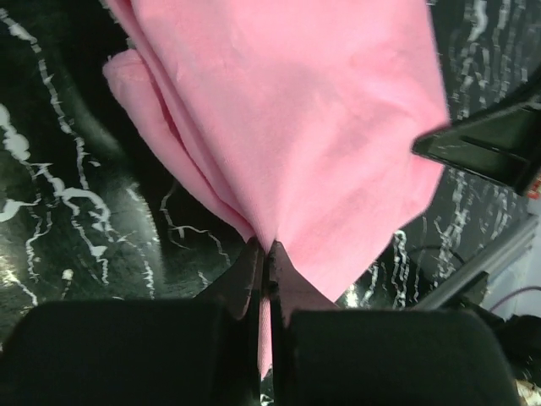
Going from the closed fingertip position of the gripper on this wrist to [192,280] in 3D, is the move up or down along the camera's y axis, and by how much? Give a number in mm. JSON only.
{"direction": "down", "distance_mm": 35}

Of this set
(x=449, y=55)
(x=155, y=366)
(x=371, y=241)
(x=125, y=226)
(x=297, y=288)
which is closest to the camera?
(x=155, y=366)

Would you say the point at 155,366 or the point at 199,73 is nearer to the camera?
the point at 155,366

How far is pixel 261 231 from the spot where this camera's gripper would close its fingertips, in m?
0.008

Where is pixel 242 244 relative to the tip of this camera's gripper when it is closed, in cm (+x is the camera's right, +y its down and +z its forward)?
(-2.1, 1.0, 10.8)

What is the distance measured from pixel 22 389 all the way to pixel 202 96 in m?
0.147

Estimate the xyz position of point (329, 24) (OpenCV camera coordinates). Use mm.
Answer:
(38, -119, 215)

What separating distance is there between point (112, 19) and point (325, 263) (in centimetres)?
18.8

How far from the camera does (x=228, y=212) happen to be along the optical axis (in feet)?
0.529

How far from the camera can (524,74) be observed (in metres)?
0.443

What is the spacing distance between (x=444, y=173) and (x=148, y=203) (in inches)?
13.80

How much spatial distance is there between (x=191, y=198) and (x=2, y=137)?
0.340 ft

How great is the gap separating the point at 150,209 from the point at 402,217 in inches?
7.88

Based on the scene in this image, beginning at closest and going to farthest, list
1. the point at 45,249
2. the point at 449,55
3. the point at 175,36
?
the point at 175,36 < the point at 45,249 < the point at 449,55

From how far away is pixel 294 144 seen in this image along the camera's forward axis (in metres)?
0.200

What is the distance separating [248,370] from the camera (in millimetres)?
61

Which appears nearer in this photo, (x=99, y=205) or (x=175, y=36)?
(x=175, y=36)

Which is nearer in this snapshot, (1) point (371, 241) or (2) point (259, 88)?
(2) point (259, 88)

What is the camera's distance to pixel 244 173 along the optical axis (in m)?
0.160

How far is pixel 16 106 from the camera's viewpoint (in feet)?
0.512

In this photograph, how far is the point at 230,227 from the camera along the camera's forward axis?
0.812ft

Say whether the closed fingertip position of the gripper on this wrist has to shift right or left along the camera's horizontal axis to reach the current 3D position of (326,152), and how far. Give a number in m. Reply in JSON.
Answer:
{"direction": "right", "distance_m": 0.038}

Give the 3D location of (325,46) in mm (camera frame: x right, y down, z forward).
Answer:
(35, -105, 216)

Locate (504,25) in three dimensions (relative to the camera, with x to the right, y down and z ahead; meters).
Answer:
(0.270, -0.209, 0.379)

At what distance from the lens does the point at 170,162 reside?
0.527ft

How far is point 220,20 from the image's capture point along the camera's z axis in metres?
0.173

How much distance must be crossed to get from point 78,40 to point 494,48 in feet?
1.420
